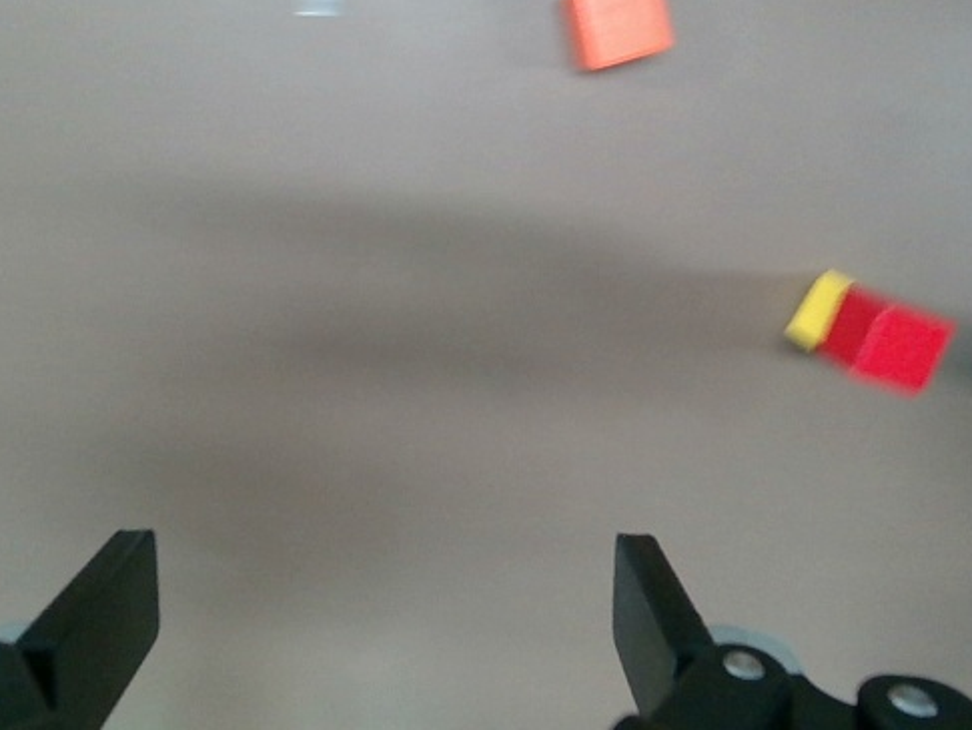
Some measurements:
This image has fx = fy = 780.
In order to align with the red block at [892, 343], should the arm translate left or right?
Right
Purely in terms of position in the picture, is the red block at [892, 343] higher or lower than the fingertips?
Higher
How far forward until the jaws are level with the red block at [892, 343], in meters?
0.325m
